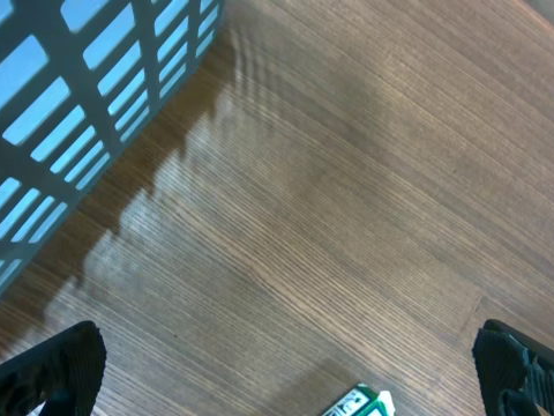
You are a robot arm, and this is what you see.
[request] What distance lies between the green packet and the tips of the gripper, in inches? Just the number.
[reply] 7.2
